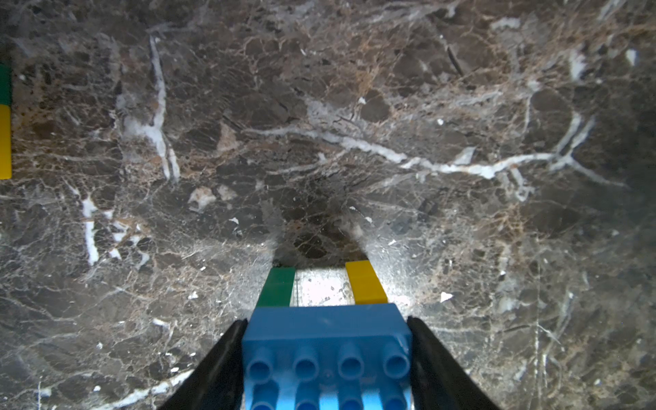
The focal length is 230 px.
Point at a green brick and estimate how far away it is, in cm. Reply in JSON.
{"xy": [278, 287], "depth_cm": 12.2}
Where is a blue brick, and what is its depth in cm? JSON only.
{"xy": [326, 338], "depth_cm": 7.9}
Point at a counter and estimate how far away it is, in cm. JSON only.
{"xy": [319, 141], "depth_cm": 13.2}
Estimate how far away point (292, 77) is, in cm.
12.7
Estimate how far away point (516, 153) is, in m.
0.136
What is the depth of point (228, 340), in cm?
8.0
